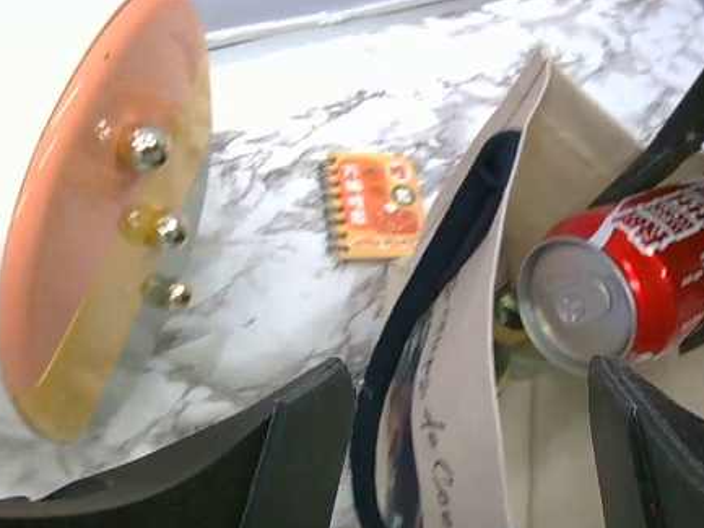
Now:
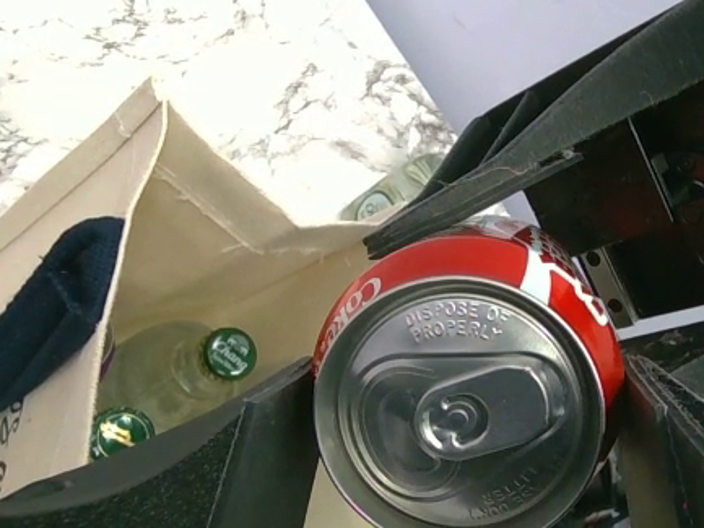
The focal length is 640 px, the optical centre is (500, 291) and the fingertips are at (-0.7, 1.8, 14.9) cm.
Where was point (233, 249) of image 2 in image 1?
[593, 176]
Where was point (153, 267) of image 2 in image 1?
[539, 205]
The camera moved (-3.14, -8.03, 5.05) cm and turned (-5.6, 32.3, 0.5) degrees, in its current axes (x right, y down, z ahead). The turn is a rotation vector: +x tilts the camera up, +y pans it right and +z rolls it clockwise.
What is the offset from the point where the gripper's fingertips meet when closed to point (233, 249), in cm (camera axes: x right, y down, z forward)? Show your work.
Same point in image 1: (593, 176)
Lens distortion: small
Without the rotation = (593, 176) rotated by (5.6, -32.3, -0.5) degrees = (210, 96)
Shift in y = 96 - 249 = -153 px
Pixels from centre = 96 - 291 = -195 px
Depth = (focal length · move down - pixels from centre · move ahead) / shift = (640 · (-8.03) - (-195) · 5.05) / (-153) = (-5139.2 - (-984.75)) / (-153) = -4154.45 / (-153) = 27.2 cm
Right of the camera = (x - centre x) · depth / focal length = (233 - 500) · 27.2 / 640 = -11.3 cm
Down from the camera = (y - centre y) · depth / focal length = (249 - 291) · 27.2 / 640 = -1.8 cm
Offset = (right, down, depth) - fingertips = (-11.3, -1.8, 27.2) - (-0.7, 1.8, 14.9) = (-10.6, -3.6, 12.3) cm
If I closed now, would that point be between the fingertips? no
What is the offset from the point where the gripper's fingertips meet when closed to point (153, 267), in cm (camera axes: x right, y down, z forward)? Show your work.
Same point in image 1: (539, 205)
Lens distortion: small
Without the rotation = (539, 205) rotated by (5.6, -32.3, -0.5) degrees = (143, 123)
Shift in y = 123 - 267 = -144 px
Pixels from centre = 123 - 291 = -168 px
Depth = (focal length · move down - pixels from centre · move ahead) / shift = (640 · (-8.03) - (-168) · 5.05) / (-144) = (-5139.2 - (-848.4)) / (-144) = -4290.8 / (-144) = 29.8 cm
Right of the camera = (x - centre x) · depth / focal length = (153 - 500) · 29.8 / 640 = -16.2 cm
Down from the camera = (y - centre y) · depth / focal length = (267 - 291) · 29.8 / 640 = -1.1 cm
Offset = (right, down, depth) - fingertips = (-16.2, -1.1, 29.8) - (-0.7, 1.8, 14.9) = (-15.5, -2.9, 14.9) cm
If I closed now, would that point be between the fingertips? no
